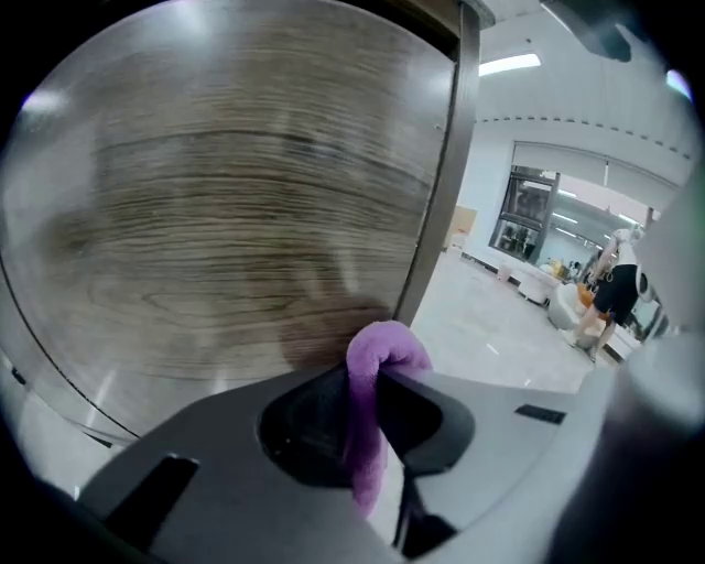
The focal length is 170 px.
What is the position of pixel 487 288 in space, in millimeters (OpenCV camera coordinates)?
(1604, 89, 1705)

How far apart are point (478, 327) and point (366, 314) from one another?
1.247m

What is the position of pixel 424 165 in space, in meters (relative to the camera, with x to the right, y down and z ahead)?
(0.038, -0.062, 0.076)

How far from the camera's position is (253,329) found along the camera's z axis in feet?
0.273

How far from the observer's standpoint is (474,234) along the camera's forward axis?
2881 millimetres

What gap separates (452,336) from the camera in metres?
0.860

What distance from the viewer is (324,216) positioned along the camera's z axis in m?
0.071

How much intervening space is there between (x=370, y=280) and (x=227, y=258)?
0.075 metres

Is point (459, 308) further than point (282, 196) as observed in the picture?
Yes

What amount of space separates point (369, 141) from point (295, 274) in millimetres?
71

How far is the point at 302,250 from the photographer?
74 mm

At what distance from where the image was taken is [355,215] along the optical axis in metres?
0.076

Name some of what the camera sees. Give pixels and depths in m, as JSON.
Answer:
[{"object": "cloth", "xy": [362, 388], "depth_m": 0.089}]

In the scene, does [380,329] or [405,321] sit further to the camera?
[405,321]

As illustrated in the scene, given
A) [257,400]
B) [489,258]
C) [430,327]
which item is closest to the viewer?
[257,400]

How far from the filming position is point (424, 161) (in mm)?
74

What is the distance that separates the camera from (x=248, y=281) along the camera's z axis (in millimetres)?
71

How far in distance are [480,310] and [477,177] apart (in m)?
3.008
